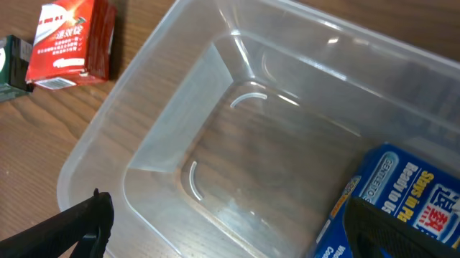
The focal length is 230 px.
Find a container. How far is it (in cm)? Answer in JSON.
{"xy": [264, 89], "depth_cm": 19.1}
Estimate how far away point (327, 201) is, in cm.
16.4
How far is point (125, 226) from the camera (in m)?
0.20
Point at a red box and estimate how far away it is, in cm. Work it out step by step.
Position in the image: (72, 43)
Edges: (34, 39), (109, 48)
Apparent size = √((109 - 34)² + (48 - 39)²) = 76 px
Real size ≈ 6.9 cm
Depth = focal length × real size / apparent size = 230 × 6.9 / 76 = 20.9 cm
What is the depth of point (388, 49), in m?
0.17
